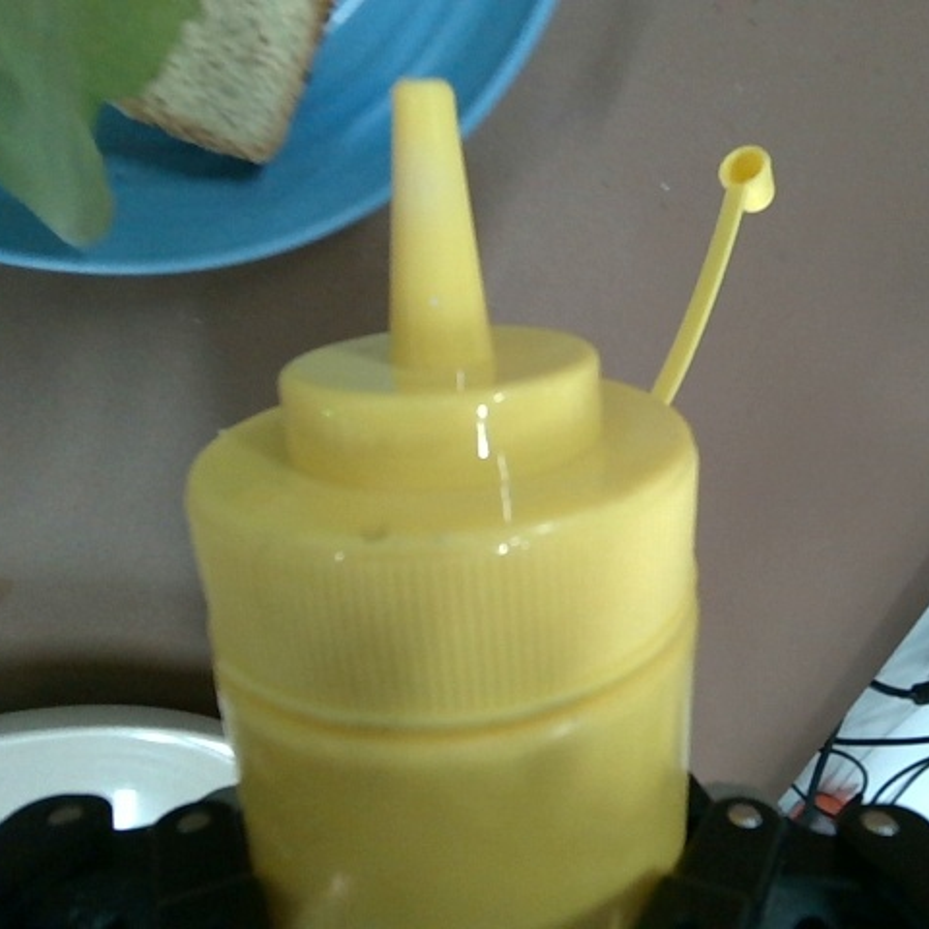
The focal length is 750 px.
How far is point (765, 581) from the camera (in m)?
0.381
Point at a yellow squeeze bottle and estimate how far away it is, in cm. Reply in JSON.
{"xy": [448, 540], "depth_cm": 6.6}
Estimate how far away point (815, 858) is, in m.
0.101
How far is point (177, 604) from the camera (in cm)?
24.2
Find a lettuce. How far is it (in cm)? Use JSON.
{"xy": [29, 66], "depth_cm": 13.3}
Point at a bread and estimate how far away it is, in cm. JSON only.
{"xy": [227, 88], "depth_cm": 15.7}
